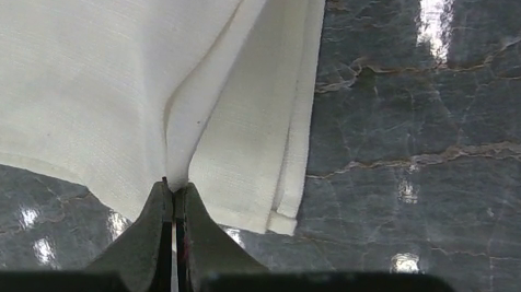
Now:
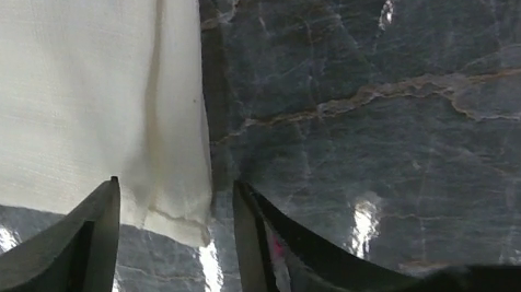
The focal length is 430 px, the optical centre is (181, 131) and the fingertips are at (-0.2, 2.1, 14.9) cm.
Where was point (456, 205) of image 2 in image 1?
out of view
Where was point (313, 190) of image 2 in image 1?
[399, 224]
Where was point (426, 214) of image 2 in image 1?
[495, 255]
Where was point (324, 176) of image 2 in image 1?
[410, 213]
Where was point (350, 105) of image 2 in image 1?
[439, 159]
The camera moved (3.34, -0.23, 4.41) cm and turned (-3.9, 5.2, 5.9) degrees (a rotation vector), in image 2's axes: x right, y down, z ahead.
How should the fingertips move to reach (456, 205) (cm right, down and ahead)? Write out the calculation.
Match in image 1: out of view, so can't triangulate
Depth by eye ≈ 13.6 cm
Right of the camera = (x − centre x) × depth ÷ focal length = (456 − 181) × 13.6 ÷ 430 = 8.7 cm
Down from the camera = (y − centre y) × depth ÷ focal length = (205 − 131) × 13.6 ÷ 430 = 2.3 cm
From the fingertips = (right, down, depth) − fingertips = (8.7, 2.3, 13.6) − (-0.2, 2.1, 14.9) = (8.9, 0.2, -1.3) cm
Would closing now pinch that exact spot? no
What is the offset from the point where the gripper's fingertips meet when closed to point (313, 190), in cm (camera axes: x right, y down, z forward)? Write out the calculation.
Match in image 1: (399, 224)
Lens distortion: small
With the camera's turn undone = (399, 224) rotated by (3.9, -5.2, -5.9) degrees = (356, 171)
Parallax in x = 356 − 313 = 43 px
Pixels from centre = 356 − 181 = 175 px
Depth = (focal length × move right − pixels from centre × move ahead) ÷ parallax = (430 × 3.34 − 175 × 4.41) ÷ 43 = (1436.2 − 771.75) ÷ 43 = 664.45 ÷ 43 = 15.5 cm
Right of the camera = (x − centre x) × depth ÷ focal length = (313 − 181) × 15.5 ÷ 430 = 4.8 cm
Down from the camera = (y − centre y) × depth ÷ focal length = (190 − 131) × 15.5 ÷ 430 = 2.1 cm
From the fingertips = (right, down, depth) − fingertips = (4.8, 2.1, 15.5) − (-0.2, 2.1, 14.9) = (5.0, 0.0, 0.6) cm
Would closing now pinch that exact spot? maybe
